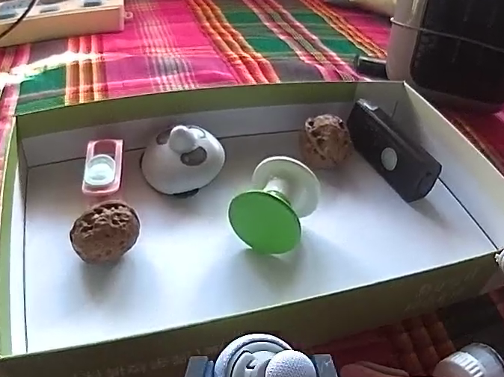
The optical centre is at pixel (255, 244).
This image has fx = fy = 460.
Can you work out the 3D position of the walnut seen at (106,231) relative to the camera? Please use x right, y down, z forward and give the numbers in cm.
-6.1, -0.8, 17.7
